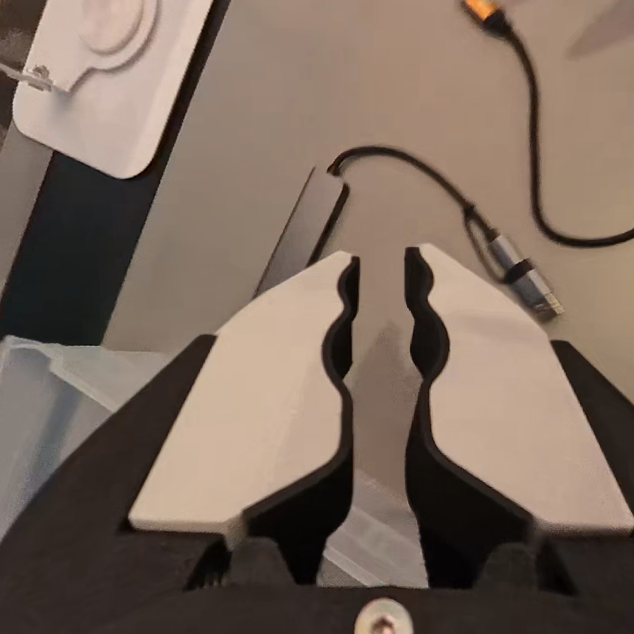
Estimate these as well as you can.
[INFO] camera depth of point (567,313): 24.3 cm.
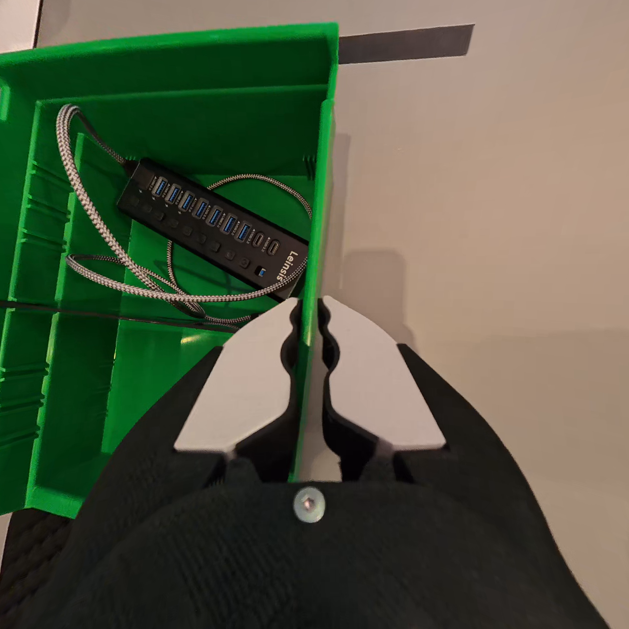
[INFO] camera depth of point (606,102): 19.2 cm.
